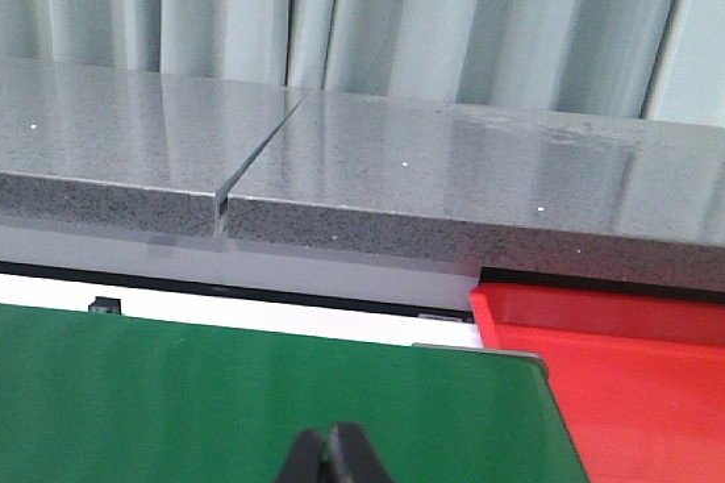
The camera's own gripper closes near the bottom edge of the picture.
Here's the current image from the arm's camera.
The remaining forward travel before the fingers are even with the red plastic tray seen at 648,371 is 0.34 m.
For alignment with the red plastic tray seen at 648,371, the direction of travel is right.
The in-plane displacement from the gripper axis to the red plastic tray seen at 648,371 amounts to 0.25 m right and 0.15 m down.
